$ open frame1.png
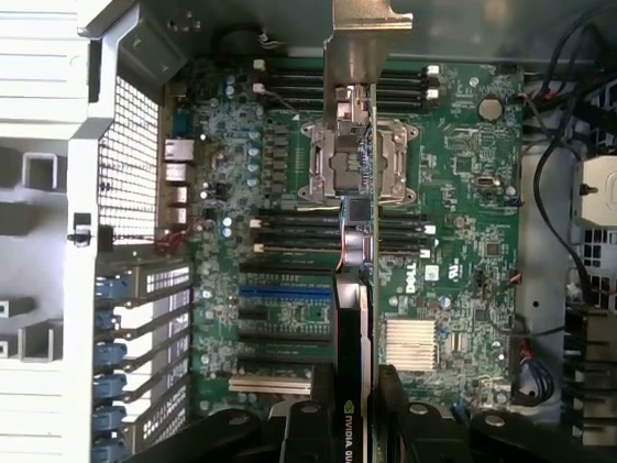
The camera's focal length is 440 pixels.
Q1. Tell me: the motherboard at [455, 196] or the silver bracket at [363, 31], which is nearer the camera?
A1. silver bracket

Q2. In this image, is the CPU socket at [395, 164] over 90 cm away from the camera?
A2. no

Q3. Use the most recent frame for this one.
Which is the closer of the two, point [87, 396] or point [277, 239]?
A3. point [87, 396]

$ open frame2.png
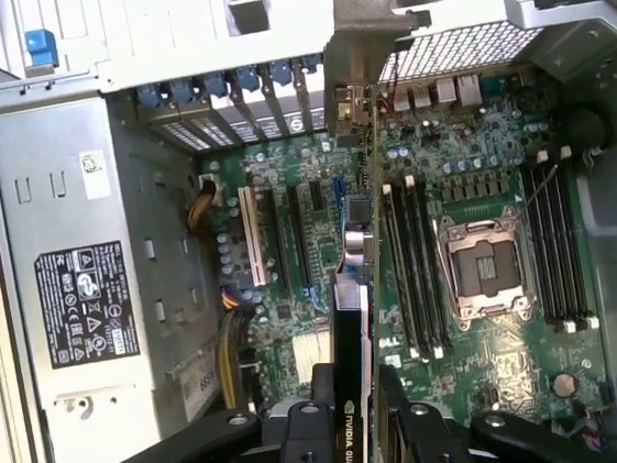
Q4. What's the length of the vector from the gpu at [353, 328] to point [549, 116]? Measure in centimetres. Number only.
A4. 33.0

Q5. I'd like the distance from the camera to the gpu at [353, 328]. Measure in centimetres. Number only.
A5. 14.4

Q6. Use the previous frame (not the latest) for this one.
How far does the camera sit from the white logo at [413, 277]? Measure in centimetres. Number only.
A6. 37.7

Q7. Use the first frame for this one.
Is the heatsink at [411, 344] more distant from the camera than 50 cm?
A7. no

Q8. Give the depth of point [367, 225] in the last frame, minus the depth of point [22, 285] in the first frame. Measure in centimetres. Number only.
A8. -25.3

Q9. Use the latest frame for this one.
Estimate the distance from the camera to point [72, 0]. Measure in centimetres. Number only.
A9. 41.8

